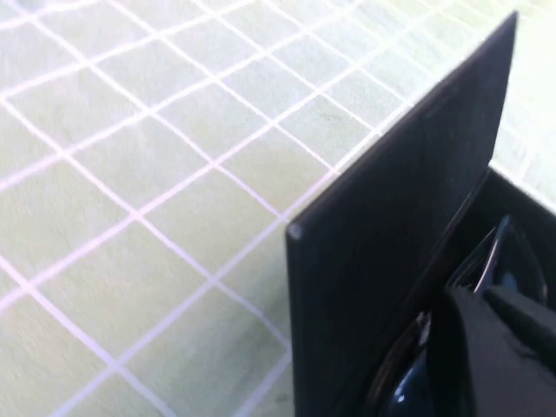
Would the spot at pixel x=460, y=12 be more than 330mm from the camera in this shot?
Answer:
yes
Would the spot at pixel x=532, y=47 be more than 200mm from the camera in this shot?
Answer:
yes
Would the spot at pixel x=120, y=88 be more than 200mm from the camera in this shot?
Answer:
yes
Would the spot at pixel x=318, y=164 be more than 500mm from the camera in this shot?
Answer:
no
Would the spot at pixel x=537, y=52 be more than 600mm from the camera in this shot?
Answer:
no
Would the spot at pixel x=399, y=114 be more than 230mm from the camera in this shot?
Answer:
yes
